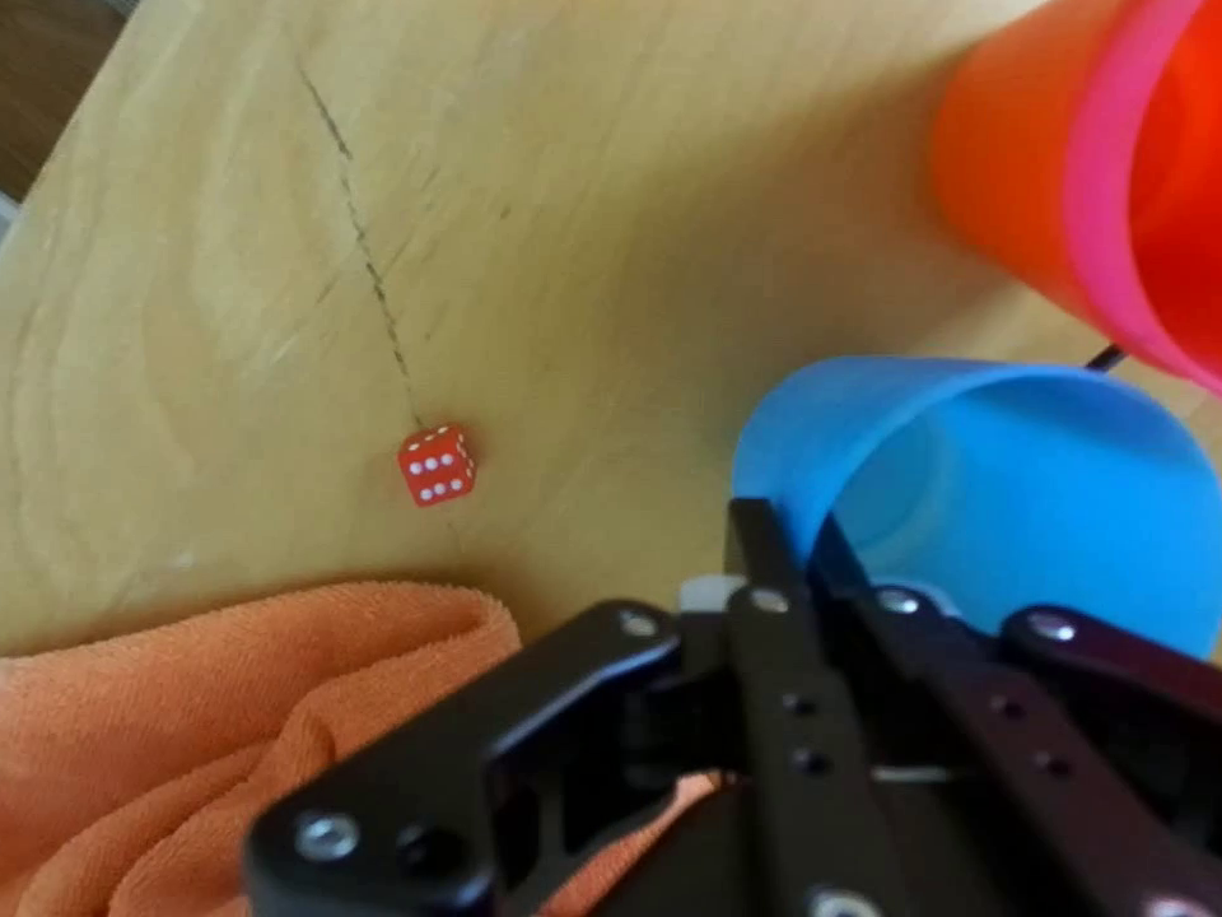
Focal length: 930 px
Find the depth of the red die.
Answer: around 23.2 cm
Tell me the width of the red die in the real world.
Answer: around 1.8 cm
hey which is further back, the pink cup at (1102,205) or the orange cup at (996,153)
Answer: the orange cup
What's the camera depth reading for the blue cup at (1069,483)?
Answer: around 18.6 cm
